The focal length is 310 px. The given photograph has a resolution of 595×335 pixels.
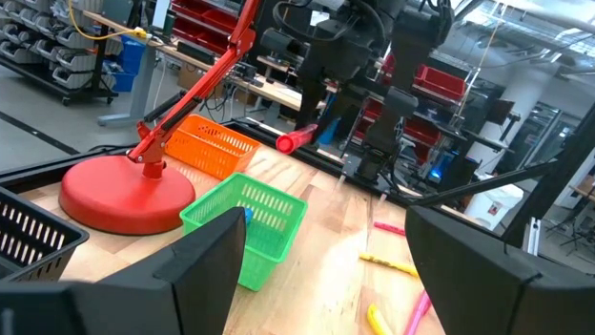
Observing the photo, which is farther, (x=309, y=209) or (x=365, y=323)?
(x=309, y=209)

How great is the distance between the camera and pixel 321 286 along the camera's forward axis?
0.378 metres

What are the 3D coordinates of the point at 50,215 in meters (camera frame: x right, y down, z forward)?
(-0.199, 0.038, 0.248)

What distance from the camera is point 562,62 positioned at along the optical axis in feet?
13.437

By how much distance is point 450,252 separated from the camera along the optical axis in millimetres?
81

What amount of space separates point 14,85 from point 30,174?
10.674 feet

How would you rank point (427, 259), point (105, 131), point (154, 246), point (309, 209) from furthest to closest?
point (105, 131) > point (309, 209) > point (154, 246) > point (427, 259)

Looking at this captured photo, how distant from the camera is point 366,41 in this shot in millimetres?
287

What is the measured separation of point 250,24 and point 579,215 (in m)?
6.616

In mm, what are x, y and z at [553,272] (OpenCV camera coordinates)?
(51, 21, 61)

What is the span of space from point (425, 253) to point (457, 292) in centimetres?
1.6

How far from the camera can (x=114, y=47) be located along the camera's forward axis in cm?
302.3

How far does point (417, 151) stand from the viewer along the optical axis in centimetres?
475.4

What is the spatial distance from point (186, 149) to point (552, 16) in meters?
4.475

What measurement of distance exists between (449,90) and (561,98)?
1.411 metres

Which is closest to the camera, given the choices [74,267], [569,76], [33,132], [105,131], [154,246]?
[74,267]

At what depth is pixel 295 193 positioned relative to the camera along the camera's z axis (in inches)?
23.64

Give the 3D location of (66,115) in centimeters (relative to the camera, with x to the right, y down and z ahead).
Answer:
(-190.2, -43.2, 254.1)

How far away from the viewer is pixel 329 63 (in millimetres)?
289

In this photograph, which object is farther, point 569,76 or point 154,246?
point 569,76

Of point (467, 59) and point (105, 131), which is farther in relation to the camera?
point (467, 59)

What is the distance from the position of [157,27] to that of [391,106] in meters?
2.817

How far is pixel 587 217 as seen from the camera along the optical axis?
16.237 feet
